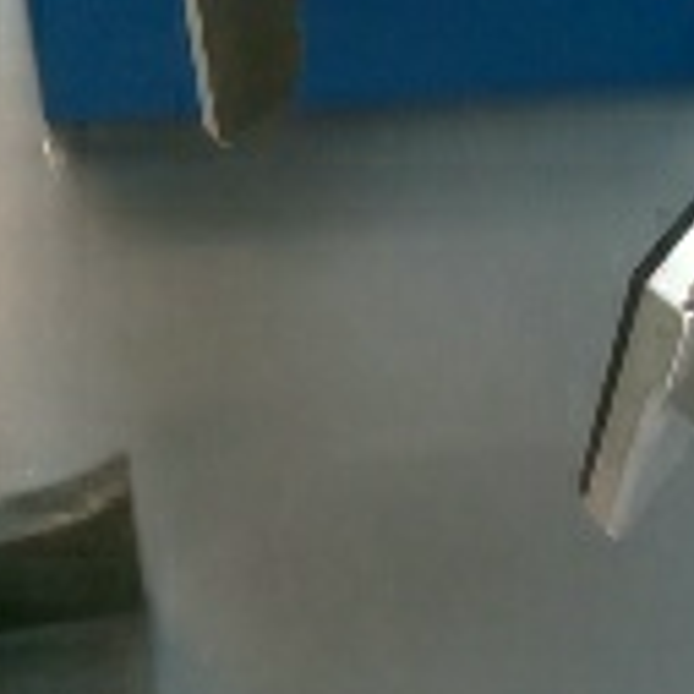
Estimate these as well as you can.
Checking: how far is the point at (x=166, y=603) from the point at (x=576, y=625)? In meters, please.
approximately 0.112 m
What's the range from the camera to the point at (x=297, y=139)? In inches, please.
approximately 10.6 in
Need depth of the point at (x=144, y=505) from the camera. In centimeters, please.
approximately 22.5 cm
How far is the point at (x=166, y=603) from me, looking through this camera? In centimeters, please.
approximately 21.7 cm
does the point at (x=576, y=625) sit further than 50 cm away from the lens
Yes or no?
no
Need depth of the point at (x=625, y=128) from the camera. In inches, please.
approximately 11.7 in
